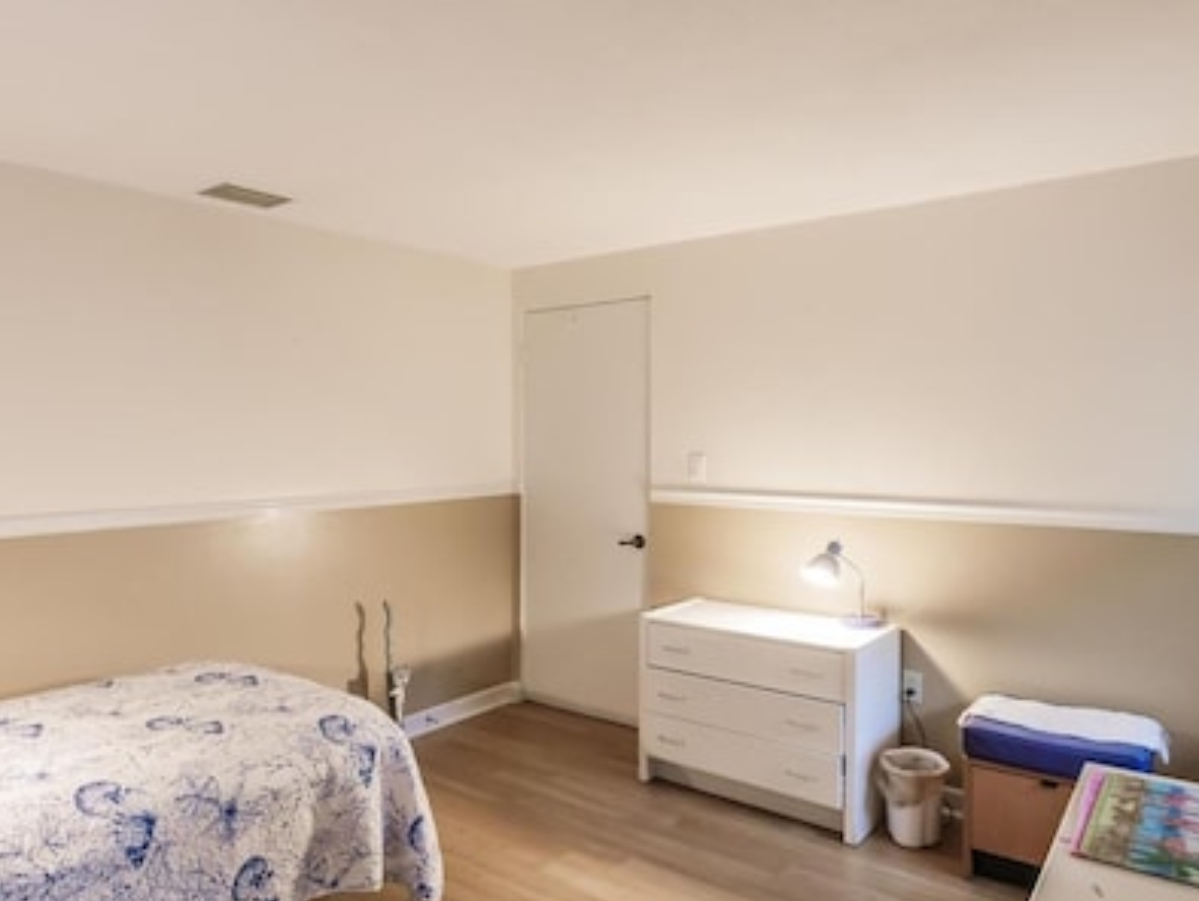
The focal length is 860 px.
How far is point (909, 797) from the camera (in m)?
2.916
